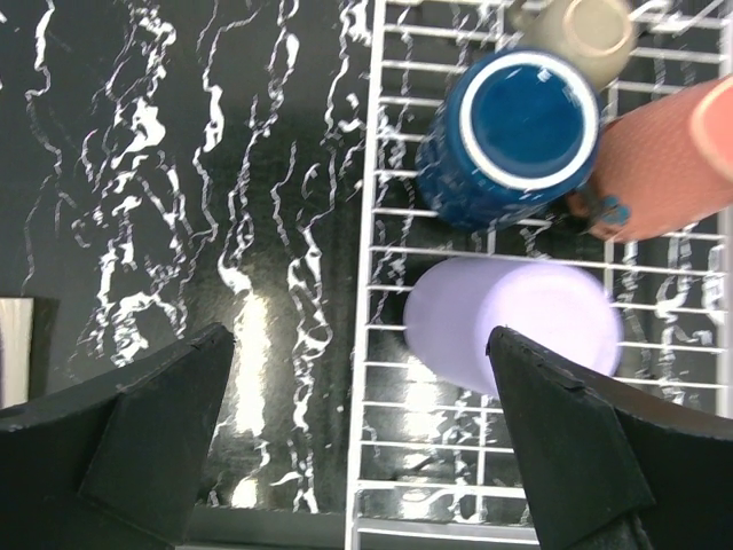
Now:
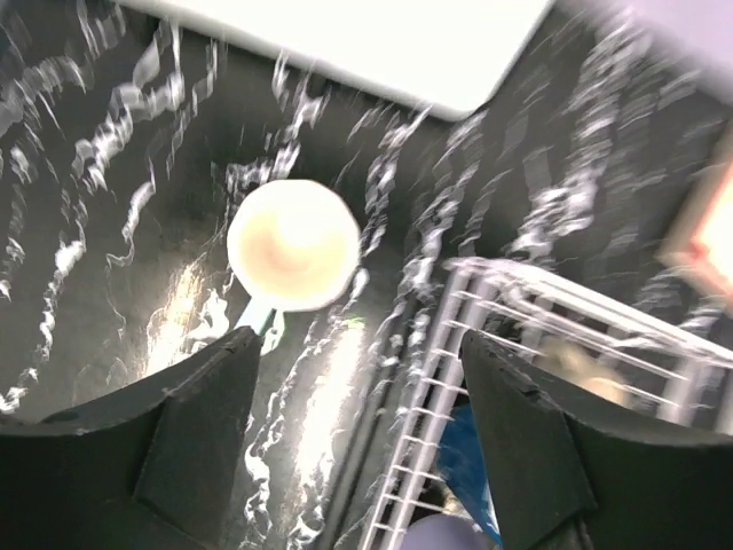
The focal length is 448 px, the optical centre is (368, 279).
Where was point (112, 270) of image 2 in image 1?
[35, 106]
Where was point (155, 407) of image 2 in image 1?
on the gripper
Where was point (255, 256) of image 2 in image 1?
out of view
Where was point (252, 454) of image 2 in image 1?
[226, 265]
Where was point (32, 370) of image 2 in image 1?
out of view
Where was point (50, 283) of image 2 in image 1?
out of view
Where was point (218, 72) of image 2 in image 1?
out of view
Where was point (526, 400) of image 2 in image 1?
on the gripper
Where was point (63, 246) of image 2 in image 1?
out of view
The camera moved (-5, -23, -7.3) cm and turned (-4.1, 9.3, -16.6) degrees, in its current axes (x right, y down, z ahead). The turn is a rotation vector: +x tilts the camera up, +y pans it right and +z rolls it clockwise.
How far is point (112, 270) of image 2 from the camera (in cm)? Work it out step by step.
Same point in image 1: (35, 106)
Lens distortion: small
With the camera's turn undone = (35, 106) rotated by (4.1, -9.3, 16.6) degrees = (-26, -78)
Disparity in y = -78 - 270 = -348 px
Pixels from centre = -78 - 279 = -357 px
Depth = (focal length * move down - pixels from centre * move ahead) / disparity = (448 * (-23) - (-357) * (-7.3)) / (-348) = (-10304 - 2606.1) / (-348) = -12910.1 / (-348) = 37.1 cm
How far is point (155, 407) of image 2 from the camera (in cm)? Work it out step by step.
Same point in image 1: it moves with the camera, so can't triangulate
Depth by eye: about 7.8 cm
